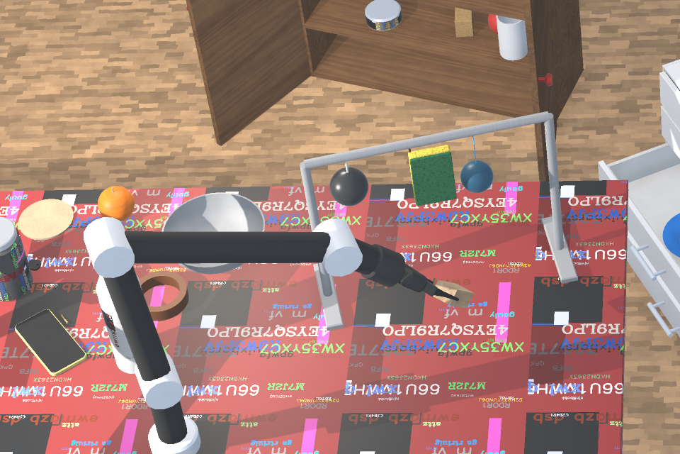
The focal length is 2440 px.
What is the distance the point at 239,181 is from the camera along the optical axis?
5654mm

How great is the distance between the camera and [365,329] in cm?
429.9

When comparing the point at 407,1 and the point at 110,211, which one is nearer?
the point at 110,211

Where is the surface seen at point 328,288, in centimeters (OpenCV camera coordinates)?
(-2.1, 10.9, 433.5)

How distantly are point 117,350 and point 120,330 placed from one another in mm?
61

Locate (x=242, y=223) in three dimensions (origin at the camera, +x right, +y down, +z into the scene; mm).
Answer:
(-179, -7, 4497)

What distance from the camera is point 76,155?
5.786 metres

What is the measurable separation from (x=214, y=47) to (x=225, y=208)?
1123mm

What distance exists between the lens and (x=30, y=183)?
5.738 meters

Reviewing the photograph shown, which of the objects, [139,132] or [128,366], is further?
[139,132]

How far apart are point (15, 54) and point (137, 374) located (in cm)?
218.7

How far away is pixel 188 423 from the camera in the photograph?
414.8 centimetres

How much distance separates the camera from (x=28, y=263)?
4514 mm

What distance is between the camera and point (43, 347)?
435.2 centimetres

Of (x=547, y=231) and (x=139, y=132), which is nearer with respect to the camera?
(x=547, y=231)

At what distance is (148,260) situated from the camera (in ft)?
12.553

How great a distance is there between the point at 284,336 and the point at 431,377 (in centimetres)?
28.6

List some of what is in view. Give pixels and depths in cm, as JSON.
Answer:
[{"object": "ball", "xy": [348, 186], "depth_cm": 414.9}, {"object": "phone", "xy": [50, 342], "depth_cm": 435.9}]
